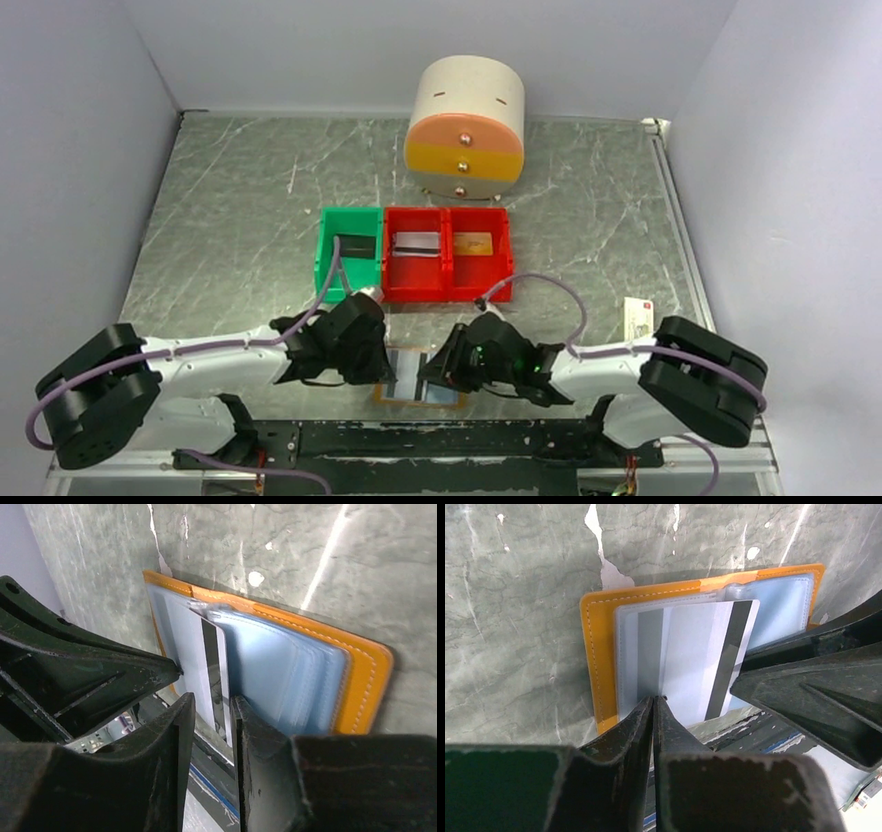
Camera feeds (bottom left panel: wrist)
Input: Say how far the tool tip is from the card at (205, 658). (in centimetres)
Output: 2.2 centimetres
